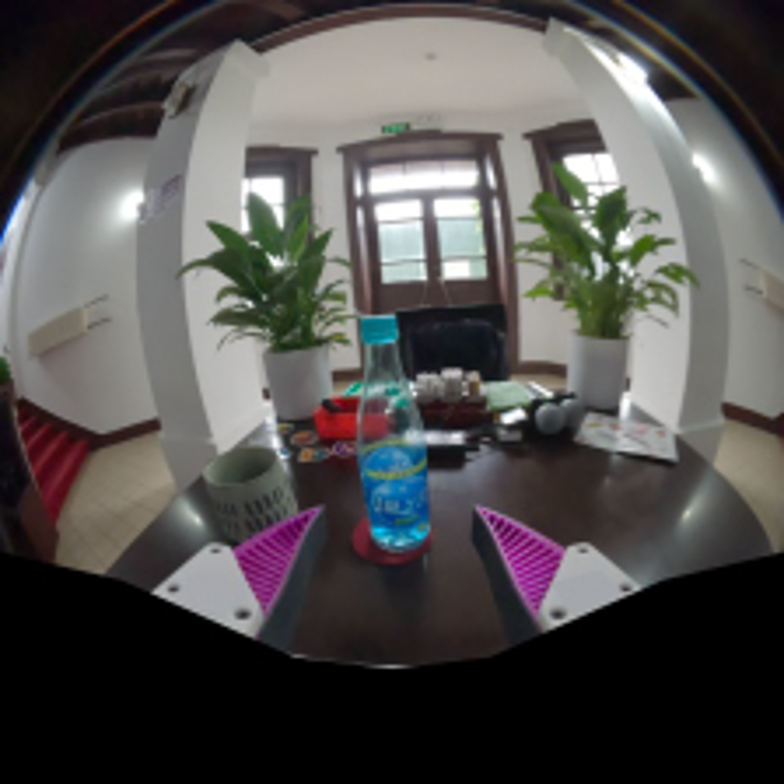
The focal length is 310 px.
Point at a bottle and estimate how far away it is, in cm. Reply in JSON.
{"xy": [390, 435], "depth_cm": 24.7}
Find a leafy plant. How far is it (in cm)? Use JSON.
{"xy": [593, 246], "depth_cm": 50.6}
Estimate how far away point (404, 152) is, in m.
2.810
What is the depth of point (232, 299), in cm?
128.9
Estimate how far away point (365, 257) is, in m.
3.346
